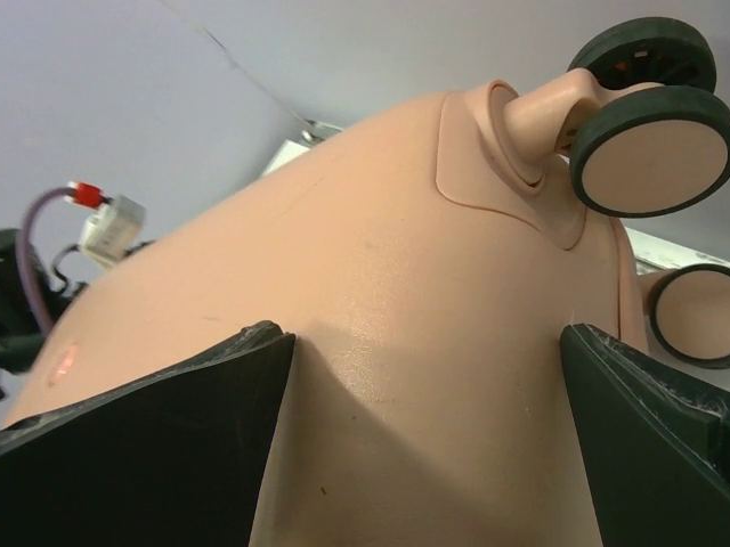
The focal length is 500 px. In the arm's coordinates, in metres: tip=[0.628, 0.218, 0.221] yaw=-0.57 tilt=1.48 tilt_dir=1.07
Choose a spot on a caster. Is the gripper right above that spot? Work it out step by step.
Caster: at (706, 313)
Where the gripper would land: (421, 333)
Gap right in the picture ≈ 0.068 m
Gap up in the picture ≈ 0.071 m
Picture right, in the arm's axes = (cos(yaw), sin(yaw)) = (cos(-0.57), sin(-0.57)) = (0.842, -0.540)
Picture up, in the arm's axes = (-sin(yaw), cos(yaw)) = (0.540, 0.842)
Move = gap right × picture right + gap up × picture up = 0.068 × (0.842, -0.540) + 0.071 × (0.540, 0.842) = (0.096, 0.023) m
Target = tip + move = (0.628, 0.218) + (0.096, 0.023) = (0.724, 0.241) m
Distance to move = √(0.096² + 0.023²) = 0.099 m
Lined up (within 0.02 m)? 0.099 ≥ 0.02, so no
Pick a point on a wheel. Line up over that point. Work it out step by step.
Wheel: at (655, 150)
Where the gripper would land: (421, 333)
Gap right in the picture ≈ 0.076 m
Gap up in the picture ≈ 0.045 m
Picture right, in the arm's axes = (cos(yaw), sin(yaw)) = (cos(-0.57), sin(-0.57)) = (0.842, -0.540)
Picture up, in the arm's axes = (-sin(yaw), cos(yaw)) = (0.540, 0.842)
Move = gap right × picture right + gap up × picture up = 0.076 × (0.842, -0.540) + 0.045 × (0.540, 0.842) = (0.088, -0.003) m
Target = tip + move = (0.628, 0.218) + (0.088, -0.003) = (0.716, 0.215) m
Distance to move = √(0.088² + (-0.003)²) = 0.088 m
Lined up already (within 0.02 m)? 0.088 ≥ 0.02, so no
